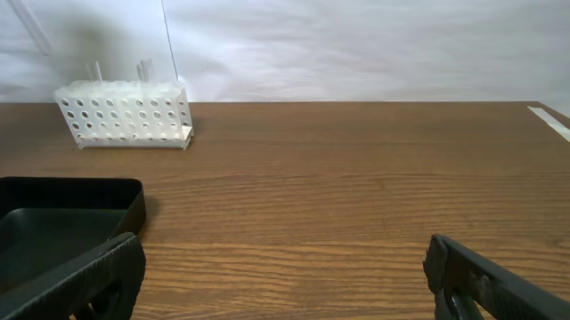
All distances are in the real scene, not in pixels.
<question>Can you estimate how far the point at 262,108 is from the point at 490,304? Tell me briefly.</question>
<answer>About 55.4 cm.</answer>
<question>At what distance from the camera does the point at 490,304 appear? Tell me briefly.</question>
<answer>Roughly 6.5 cm.</answer>
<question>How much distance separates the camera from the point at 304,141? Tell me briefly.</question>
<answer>Maybe 48.4 cm.</answer>
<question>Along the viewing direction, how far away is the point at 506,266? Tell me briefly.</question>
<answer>Maybe 28.9 cm.</answer>
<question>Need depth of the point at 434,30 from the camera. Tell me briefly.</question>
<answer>It's roughly 54.6 cm from the lens.</answer>
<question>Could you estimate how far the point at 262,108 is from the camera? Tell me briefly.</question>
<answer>Depth: 59.1 cm.</answer>
